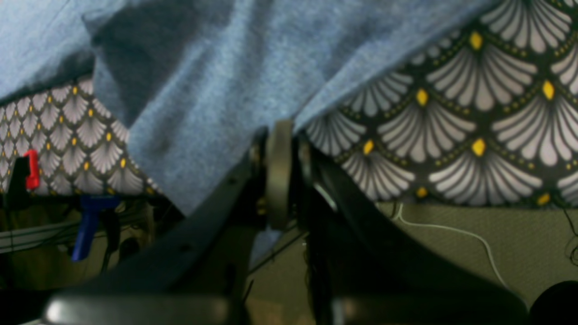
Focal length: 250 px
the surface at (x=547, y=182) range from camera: 9 cm
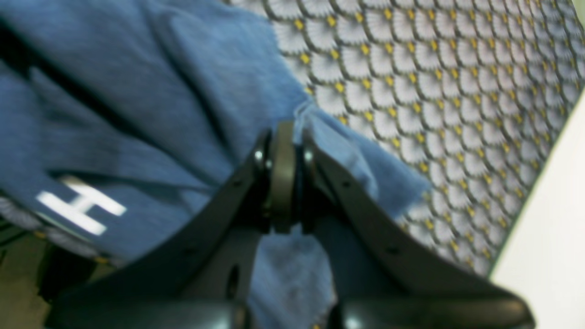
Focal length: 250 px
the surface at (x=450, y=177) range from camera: 26 cm
